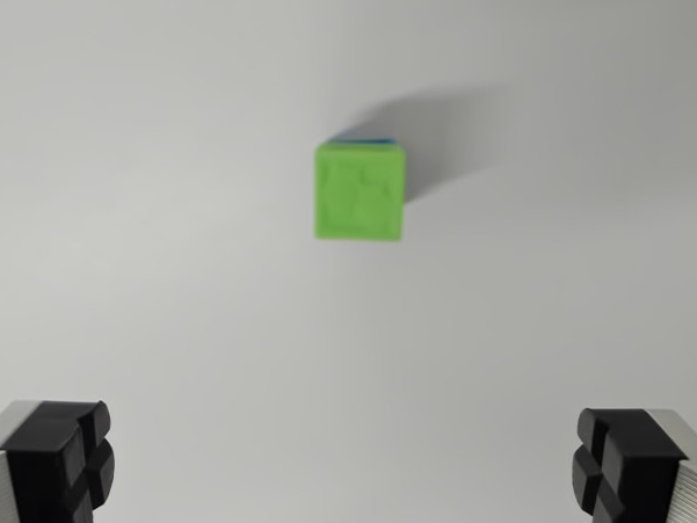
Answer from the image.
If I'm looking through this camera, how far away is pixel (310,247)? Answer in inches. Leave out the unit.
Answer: 19
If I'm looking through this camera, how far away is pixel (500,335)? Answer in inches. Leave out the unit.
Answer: 19
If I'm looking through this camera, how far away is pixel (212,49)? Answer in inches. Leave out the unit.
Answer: 17
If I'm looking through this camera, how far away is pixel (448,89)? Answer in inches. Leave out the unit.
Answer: 17
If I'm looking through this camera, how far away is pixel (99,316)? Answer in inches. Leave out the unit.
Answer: 19
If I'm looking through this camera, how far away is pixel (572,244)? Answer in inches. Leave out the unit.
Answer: 18
